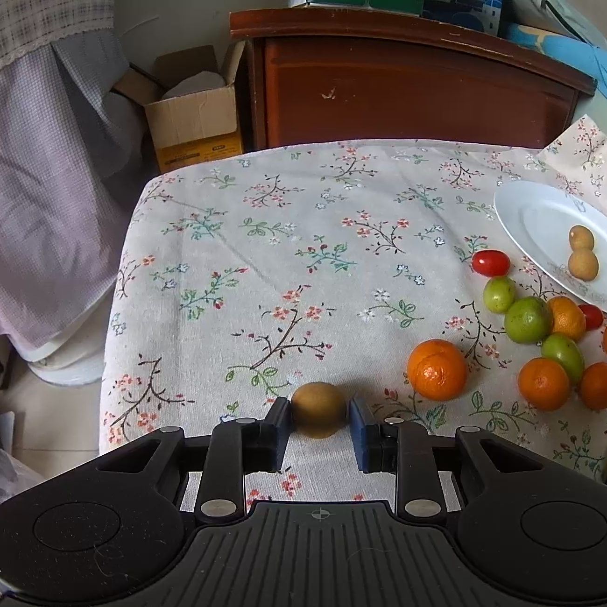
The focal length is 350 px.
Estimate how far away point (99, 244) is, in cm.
39.8
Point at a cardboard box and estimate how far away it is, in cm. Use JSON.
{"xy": [197, 127], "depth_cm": 40.2}
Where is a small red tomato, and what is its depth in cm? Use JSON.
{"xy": [490, 262], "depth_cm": 23.4}
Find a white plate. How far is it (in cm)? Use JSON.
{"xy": [537, 215], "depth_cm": 30.2}
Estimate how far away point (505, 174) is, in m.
0.342
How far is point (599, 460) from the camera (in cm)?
14.9
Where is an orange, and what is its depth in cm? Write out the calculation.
Position in the image: (436, 367)
Opposite edges: (426, 340), (447, 399)
Size in pixels = √((447 - 426)² + (399 - 340)²) = 63 px
Physical size ≈ 3.2 cm
Distance from the camera = focal length × physical size / size in pixels = 350 × 3.2 / 63 = 17.8 cm
